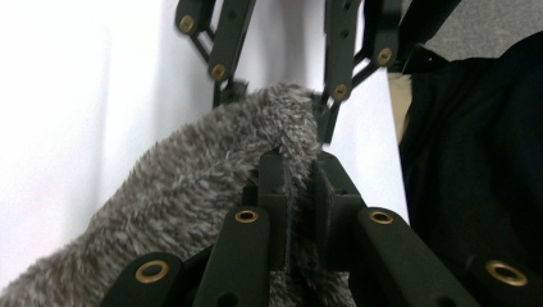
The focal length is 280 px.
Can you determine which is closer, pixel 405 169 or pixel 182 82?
pixel 182 82

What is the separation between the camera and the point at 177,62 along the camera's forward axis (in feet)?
0.626

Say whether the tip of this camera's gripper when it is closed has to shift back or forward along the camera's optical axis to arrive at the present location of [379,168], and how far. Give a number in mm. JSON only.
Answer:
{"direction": "forward", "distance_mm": 77}

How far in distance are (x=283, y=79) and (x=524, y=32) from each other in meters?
1.318

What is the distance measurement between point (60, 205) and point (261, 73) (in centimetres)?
15.2

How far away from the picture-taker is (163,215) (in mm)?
99

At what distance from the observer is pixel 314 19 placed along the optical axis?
0.206m

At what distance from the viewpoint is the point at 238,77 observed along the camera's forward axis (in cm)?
19.3

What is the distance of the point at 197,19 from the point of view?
117mm

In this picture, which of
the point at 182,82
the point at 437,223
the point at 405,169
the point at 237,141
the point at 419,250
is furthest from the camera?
the point at 405,169

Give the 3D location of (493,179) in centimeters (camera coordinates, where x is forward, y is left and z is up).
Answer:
(25.7, -20.7, -2.4)

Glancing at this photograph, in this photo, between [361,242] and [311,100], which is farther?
[311,100]

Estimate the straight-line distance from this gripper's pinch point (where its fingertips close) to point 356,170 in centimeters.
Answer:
8.9

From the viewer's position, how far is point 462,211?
9.93 inches

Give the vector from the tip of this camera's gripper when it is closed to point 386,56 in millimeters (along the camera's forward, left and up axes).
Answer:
(3, -39, 48)

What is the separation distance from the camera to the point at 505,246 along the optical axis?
0.786 ft

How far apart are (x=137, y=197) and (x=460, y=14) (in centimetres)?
130.1

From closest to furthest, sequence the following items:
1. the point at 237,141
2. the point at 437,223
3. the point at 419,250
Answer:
the point at 419,250, the point at 237,141, the point at 437,223

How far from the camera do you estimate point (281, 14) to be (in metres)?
0.205

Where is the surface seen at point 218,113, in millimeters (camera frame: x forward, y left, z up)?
(115, 22, 17)

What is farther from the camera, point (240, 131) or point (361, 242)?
point (240, 131)

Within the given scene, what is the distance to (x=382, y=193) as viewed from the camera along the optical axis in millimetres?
187

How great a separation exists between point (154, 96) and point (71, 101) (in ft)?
0.173

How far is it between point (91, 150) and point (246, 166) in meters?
0.128

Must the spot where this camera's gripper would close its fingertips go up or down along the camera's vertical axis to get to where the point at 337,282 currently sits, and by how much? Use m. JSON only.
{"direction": "down", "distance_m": 0.034}

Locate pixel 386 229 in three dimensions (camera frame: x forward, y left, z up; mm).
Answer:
(67, -28, -18)

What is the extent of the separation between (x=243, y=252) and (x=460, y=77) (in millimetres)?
390
